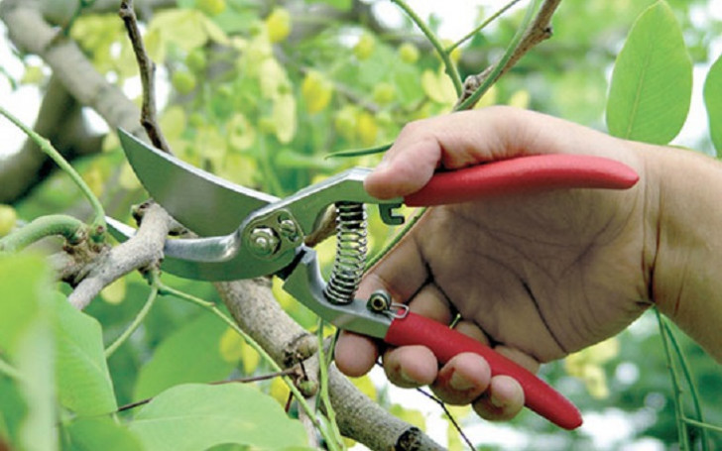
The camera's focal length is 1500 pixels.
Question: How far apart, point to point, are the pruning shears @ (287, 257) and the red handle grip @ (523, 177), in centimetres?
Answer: 11

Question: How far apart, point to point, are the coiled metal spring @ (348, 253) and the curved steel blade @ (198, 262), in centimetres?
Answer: 6

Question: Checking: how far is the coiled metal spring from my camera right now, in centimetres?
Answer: 58

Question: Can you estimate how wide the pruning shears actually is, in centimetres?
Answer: 6

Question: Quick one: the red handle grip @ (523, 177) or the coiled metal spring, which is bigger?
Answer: red handle grip

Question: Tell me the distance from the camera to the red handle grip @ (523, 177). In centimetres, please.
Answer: 54

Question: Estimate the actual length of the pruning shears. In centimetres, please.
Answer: 21

